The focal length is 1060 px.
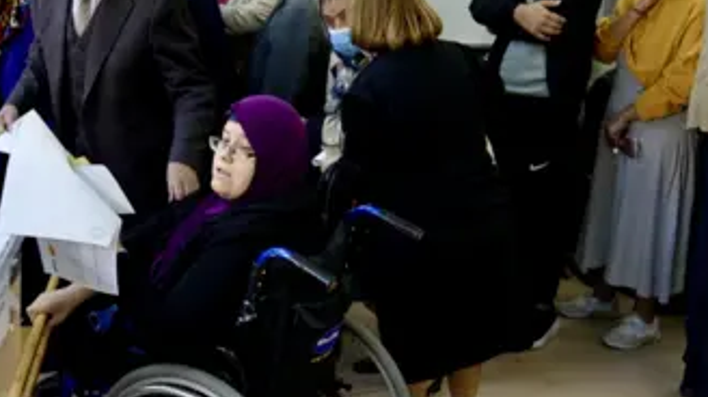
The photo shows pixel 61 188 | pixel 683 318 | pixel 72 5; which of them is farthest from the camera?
pixel 683 318

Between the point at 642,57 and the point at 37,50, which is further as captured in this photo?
the point at 642,57

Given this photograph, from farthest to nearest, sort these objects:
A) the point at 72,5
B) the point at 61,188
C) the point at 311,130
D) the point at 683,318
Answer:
the point at 683,318
the point at 311,130
the point at 72,5
the point at 61,188

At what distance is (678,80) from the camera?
10.8 ft

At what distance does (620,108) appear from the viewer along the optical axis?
354 centimetres

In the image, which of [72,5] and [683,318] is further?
[683,318]

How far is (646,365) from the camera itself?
11.3 feet

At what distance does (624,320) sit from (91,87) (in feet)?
6.45

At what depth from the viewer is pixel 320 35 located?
3349mm

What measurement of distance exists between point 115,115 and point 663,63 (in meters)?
1.69

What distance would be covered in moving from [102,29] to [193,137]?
1.15ft

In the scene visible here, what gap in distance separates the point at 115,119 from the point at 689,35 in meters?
1.72

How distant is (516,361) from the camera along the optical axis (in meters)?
3.45

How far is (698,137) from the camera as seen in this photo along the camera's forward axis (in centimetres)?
347

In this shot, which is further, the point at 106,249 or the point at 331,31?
the point at 331,31

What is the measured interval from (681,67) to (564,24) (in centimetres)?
36

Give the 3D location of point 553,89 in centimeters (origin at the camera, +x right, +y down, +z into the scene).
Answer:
(61, -33, 337)

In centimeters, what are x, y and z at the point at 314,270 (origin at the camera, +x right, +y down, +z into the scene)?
(-7, 13, 193)

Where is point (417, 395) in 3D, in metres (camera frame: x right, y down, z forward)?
(0.16, 0.49, 2.63)

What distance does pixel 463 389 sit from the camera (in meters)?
2.72

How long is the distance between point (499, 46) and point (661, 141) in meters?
0.58

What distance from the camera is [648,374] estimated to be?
3370 millimetres

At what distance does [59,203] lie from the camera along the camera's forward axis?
71.0 inches
